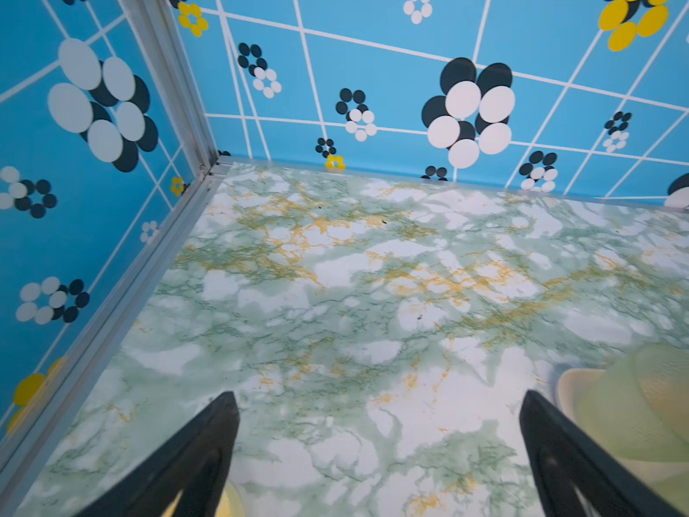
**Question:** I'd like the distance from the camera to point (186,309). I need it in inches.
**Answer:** Around 14.2 inches.

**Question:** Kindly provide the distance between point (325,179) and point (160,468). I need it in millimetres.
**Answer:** Around 467 millimetres.

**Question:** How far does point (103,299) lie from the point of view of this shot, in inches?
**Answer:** 16.5 inches.

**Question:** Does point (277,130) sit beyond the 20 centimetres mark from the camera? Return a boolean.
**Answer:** True

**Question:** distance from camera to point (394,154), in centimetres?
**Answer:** 52.0 centimetres or so.

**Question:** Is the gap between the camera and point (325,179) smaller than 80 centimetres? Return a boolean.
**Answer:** True

